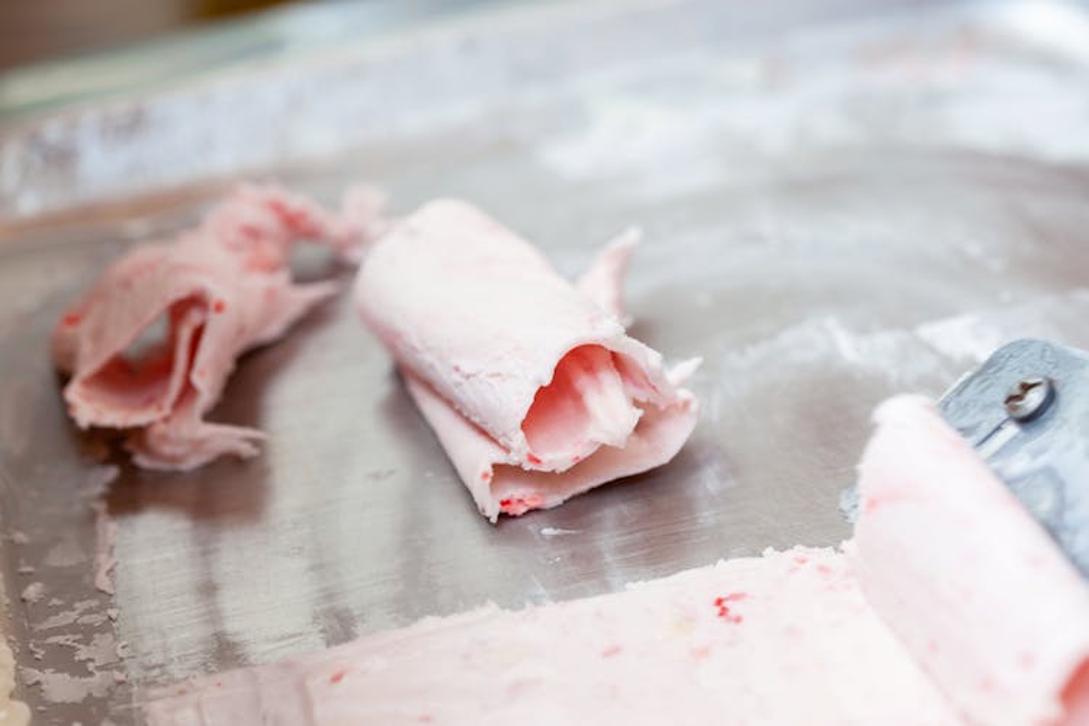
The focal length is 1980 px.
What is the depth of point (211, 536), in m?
0.40
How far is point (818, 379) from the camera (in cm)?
42.4
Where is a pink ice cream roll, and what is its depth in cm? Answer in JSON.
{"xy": [521, 360], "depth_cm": 38.0}
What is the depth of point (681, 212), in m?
0.50
